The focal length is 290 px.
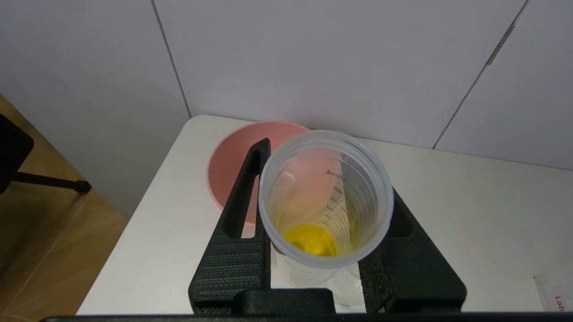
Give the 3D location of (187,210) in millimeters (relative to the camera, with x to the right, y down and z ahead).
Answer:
(-129, 70, 389)

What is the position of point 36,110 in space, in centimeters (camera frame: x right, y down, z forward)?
(-49.4, -9.6, 57.0)

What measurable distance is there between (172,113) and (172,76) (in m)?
0.09

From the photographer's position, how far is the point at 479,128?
39.2 centimetres

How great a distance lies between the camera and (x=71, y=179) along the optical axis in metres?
1.30

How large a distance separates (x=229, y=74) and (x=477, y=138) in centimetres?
36.3

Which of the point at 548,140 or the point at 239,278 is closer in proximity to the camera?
the point at 239,278

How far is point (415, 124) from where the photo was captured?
16.16 inches

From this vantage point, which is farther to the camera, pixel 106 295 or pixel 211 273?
pixel 106 295

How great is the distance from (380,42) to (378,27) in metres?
0.02

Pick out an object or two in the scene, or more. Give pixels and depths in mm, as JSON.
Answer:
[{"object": "pink bowl", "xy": [233, 152], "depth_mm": 369}, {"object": "white worktop", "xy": [470, 201], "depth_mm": 393}]

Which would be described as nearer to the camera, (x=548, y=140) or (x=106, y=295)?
(x=106, y=295)

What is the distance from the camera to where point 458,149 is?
43.2 centimetres

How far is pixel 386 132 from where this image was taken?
1.425ft

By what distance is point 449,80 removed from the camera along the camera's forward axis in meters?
0.34

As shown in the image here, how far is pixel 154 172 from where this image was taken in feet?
2.25

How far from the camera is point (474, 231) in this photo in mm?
367

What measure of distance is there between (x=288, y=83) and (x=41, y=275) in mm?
1203
